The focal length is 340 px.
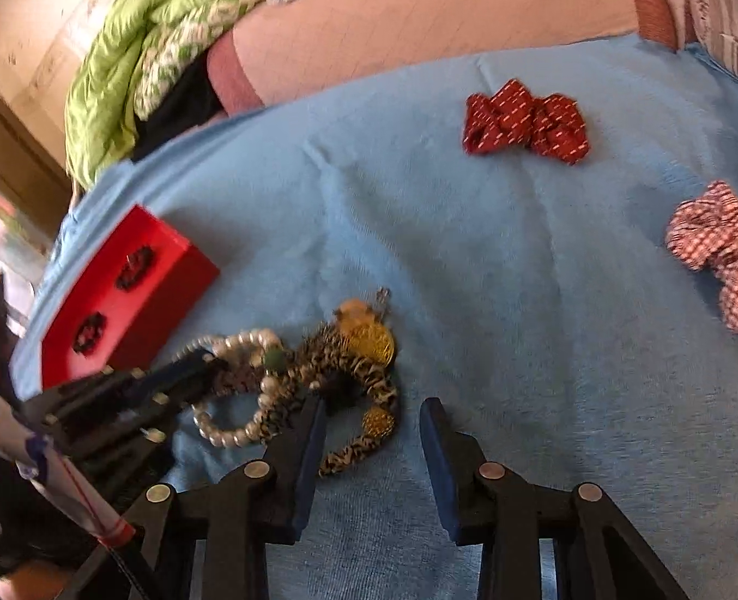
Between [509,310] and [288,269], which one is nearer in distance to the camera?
[509,310]

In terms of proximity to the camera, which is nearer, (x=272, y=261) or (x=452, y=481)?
(x=452, y=481)

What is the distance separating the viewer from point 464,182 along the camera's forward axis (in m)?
0.20

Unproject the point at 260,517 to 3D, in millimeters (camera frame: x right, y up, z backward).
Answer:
(-24, -48, -60)

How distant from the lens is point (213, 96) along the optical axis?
50.8cm

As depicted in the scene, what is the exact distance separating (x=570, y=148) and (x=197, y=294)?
0.28m

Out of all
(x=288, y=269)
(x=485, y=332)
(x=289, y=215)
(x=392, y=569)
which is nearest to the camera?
(x=392, y=569)

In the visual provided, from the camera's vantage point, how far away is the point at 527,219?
0.17m

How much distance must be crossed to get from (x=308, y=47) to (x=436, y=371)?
1.615 ft

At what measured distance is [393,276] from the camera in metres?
0.18

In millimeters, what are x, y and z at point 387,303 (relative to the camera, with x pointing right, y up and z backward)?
(9, -2, -168)

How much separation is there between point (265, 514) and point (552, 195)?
0.662ft

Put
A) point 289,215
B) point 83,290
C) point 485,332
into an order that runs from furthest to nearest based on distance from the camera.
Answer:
point 83,290, point 289,215, point 485,332

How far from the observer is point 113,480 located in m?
0.09

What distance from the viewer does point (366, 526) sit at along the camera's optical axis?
111 millimetres

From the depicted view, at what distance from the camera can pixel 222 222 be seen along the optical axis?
28.2cm

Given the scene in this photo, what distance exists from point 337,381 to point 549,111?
20.7cm

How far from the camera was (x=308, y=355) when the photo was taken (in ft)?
0.51

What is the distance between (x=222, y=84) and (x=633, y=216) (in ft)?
1.99

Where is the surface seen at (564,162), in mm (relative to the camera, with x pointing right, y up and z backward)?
(127, 92, -178)

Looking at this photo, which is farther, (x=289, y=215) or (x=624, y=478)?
(x=289, y=215)

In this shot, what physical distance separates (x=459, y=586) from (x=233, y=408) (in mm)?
142

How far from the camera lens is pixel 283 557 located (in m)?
0.11
